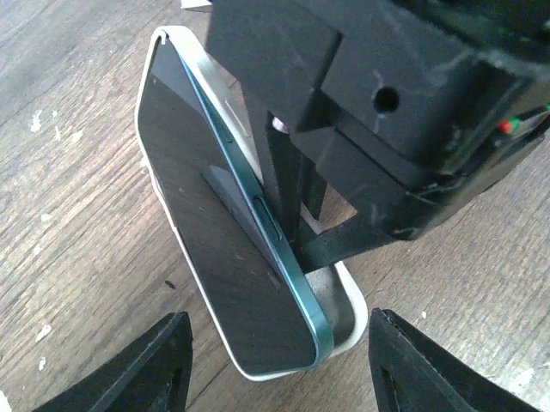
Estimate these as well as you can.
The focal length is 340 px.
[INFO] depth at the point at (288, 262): 4 in
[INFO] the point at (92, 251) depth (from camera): 8 in
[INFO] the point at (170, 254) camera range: 8 in
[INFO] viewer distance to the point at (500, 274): 6 in
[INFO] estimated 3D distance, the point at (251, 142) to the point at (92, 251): 6 in
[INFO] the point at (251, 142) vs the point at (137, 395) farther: The point at (251, 142)
